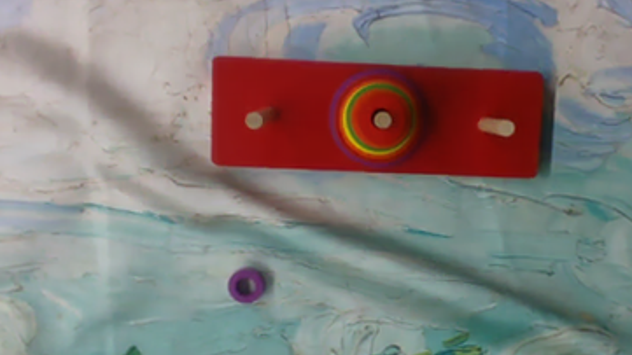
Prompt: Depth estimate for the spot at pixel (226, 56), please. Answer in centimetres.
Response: 43.3 cm

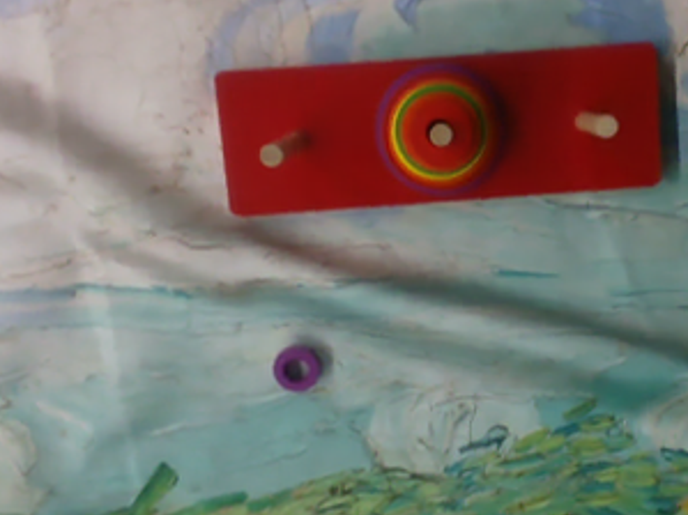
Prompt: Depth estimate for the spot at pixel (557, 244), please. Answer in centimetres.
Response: 43.7 cm

